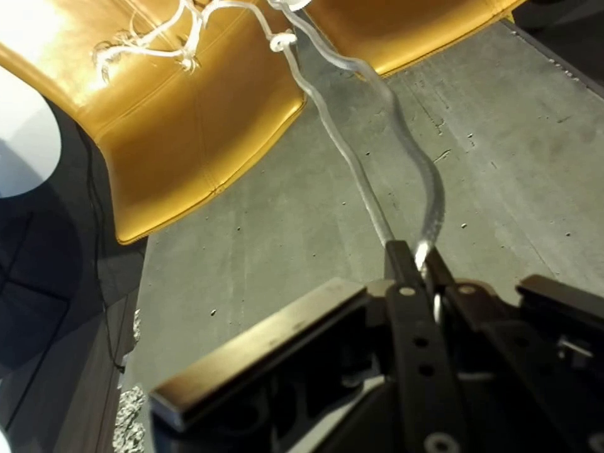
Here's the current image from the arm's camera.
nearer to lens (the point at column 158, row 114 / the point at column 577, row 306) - The point at column 577, row 306.
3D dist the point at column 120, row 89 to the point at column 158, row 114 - 3.4in.
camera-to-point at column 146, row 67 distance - 30.4in.
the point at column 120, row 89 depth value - 31.0in.
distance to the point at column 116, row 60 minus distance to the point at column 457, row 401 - 27.1in.
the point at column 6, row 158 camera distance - 65.1in.
